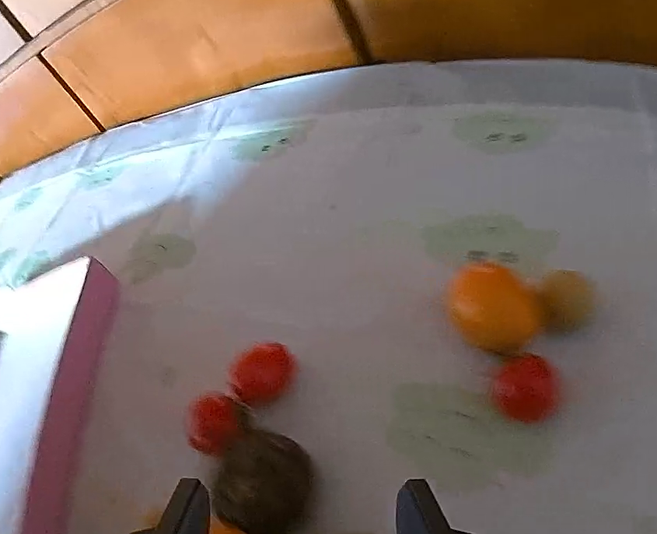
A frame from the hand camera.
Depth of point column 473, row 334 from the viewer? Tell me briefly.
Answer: The depth is 182 mm.
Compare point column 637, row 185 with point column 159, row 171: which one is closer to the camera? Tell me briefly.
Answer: Point column 637, row 185.
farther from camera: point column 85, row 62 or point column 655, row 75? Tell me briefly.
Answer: Point column 85, row 62 is deeper.
